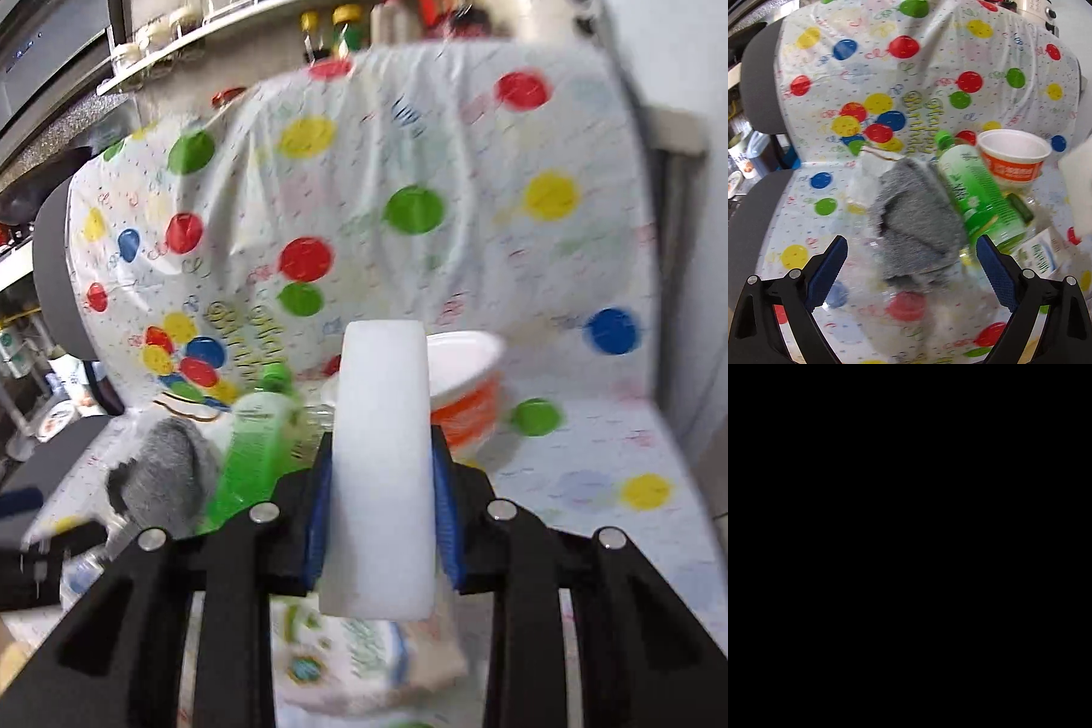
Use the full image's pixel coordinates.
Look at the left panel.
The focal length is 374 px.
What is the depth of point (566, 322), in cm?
31.0
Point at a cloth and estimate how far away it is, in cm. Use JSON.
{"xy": [163, 477], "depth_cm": 23.5}
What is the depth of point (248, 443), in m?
0.242
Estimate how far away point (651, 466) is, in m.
0.240
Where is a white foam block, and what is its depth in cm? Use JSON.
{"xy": [383, 466], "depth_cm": 10.2}
